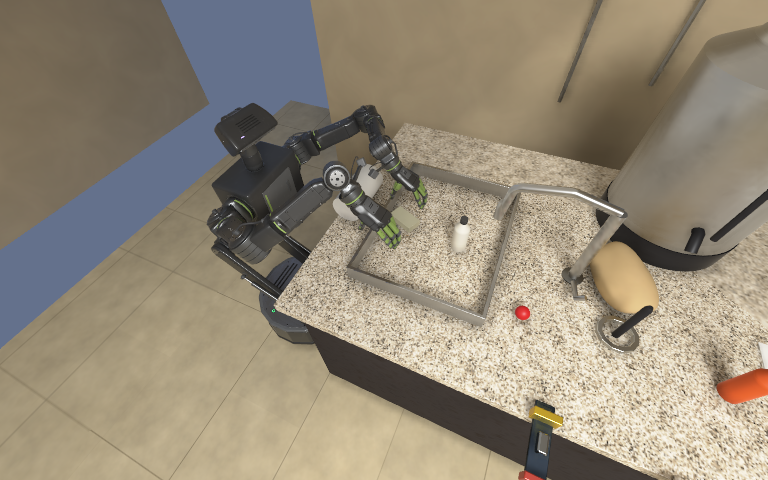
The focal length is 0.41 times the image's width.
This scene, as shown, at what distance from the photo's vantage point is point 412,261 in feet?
3.984

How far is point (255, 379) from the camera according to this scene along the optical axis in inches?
72.55

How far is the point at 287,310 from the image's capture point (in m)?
1.107

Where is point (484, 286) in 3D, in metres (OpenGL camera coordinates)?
(0.346, -0.160, -1.140)

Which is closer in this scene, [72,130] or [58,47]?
[58,47]

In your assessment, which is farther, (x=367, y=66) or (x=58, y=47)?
(x=58, y=47)

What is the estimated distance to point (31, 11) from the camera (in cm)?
225.5

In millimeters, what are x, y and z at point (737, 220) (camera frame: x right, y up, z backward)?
(918, 51, -861)

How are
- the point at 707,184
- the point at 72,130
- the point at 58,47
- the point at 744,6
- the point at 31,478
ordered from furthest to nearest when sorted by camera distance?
the point at 72,130 > the point at 58,47 > the point at 31,478 > the point at 744,6 > the point at 707,184

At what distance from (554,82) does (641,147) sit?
2.698ft

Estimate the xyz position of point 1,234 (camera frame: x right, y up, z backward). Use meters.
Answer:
(-2.842, 0.041, -2.462)

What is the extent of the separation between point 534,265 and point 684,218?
0.445 metres

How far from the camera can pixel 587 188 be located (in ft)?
4.666

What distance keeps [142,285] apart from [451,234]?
7.076ft

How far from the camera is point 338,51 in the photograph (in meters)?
2.110

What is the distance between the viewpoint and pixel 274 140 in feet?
10.657

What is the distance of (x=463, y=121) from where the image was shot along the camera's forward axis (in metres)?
2.103

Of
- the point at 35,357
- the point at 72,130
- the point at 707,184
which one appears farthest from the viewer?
the point at 72,130

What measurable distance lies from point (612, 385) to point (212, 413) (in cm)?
181.4

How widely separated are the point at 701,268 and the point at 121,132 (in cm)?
407.0

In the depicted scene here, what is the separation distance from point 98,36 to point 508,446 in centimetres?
393.9

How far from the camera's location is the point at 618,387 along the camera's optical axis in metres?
0.927
